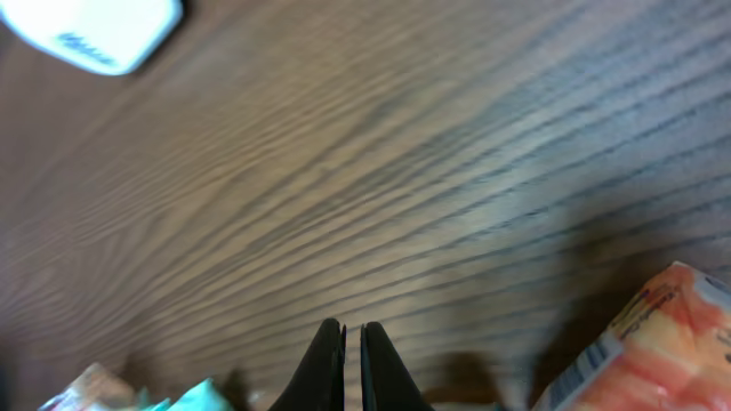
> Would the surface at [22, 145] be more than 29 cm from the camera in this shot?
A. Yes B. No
A
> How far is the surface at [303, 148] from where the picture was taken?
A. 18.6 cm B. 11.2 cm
A
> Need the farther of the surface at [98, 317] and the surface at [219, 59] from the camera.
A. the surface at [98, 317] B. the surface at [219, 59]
A
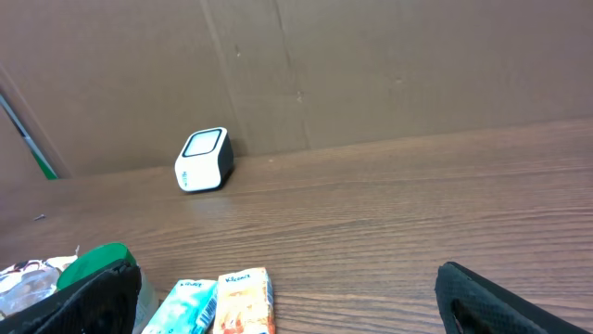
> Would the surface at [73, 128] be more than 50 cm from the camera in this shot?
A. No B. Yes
B
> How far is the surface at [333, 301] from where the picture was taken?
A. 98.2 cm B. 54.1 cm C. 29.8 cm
C
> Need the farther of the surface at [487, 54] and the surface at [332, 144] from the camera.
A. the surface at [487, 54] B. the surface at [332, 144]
B
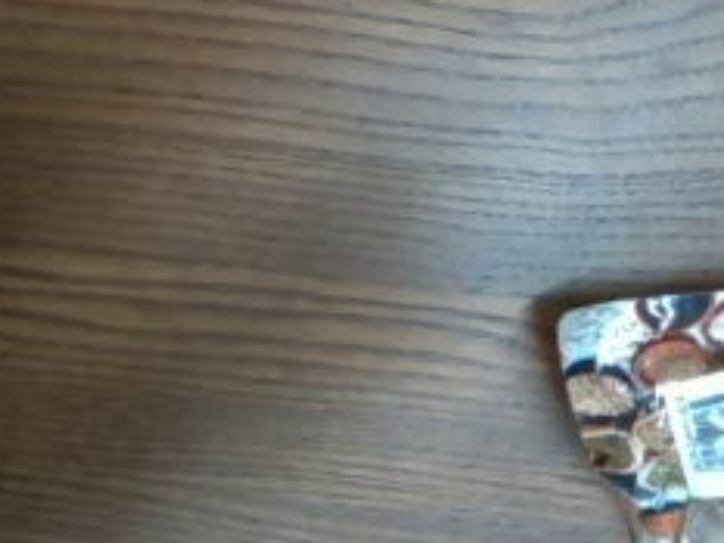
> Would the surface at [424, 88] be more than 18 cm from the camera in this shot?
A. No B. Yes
B
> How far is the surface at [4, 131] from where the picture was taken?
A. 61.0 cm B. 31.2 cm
B
